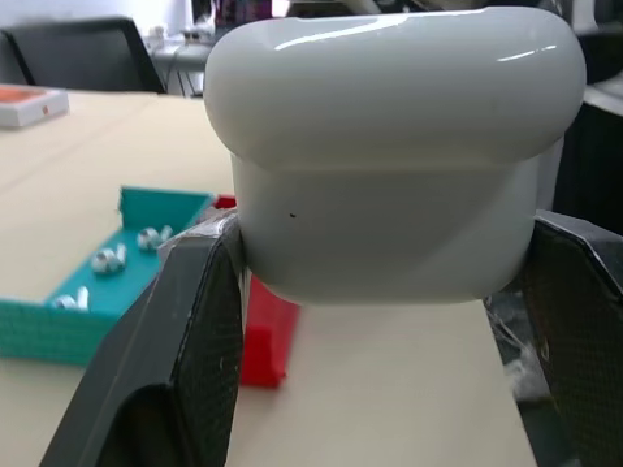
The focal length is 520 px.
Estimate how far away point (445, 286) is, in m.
0.09
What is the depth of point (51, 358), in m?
0.27
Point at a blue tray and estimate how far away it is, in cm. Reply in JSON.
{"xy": [43, 331], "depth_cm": 26.1}
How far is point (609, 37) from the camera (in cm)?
38.2
